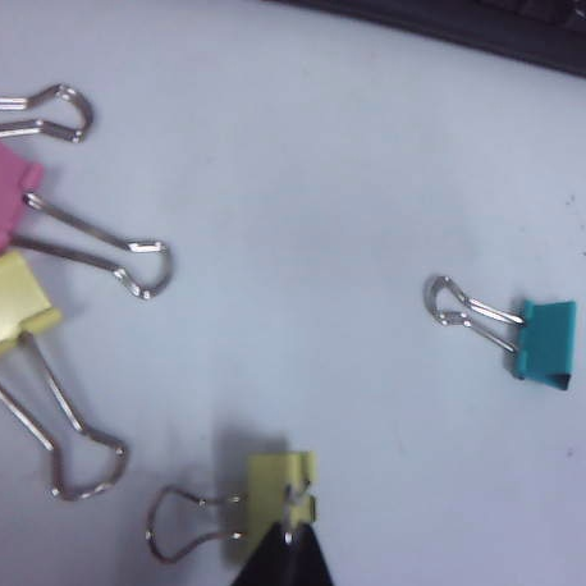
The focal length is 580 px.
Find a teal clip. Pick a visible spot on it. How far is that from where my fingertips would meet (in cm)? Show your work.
Where the fingertips would meet: pixel (294, 541), depth ≈ 9.5 cm
Teal clip: pixel (543, 348), depth ≈ 17.3 cm
Ahead = object depth - fingertip depth = 17.3 - 9.5 = 7.8 cm
Right of the fingertips ≈ 6.6 cm
Down from the fingertips ≈ -2.6 cm
Total distance = sqrt(ahead^2 + right^2 + down^2) = sqrt(7.8^2 + 6.6^2 + (-2.6)^2) = 10.5 cm
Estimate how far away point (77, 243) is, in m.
0.126
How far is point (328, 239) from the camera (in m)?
0.157
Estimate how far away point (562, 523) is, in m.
0.161
